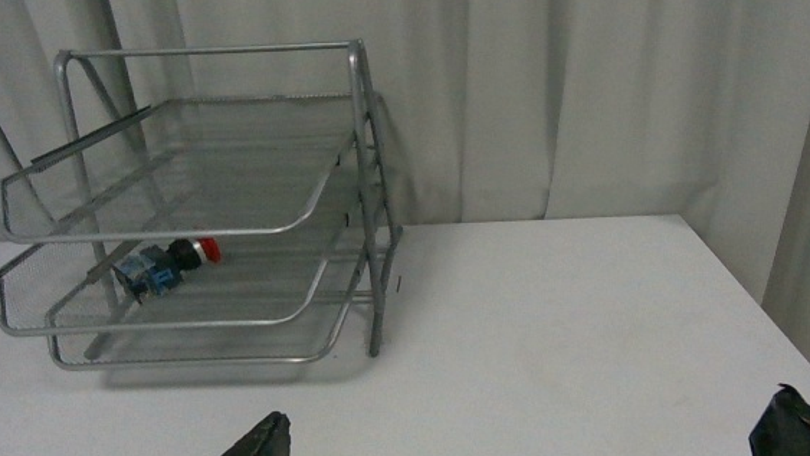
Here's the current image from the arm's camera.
[INFO] fingertip-to-rack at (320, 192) distance: 37.3 centimetres.
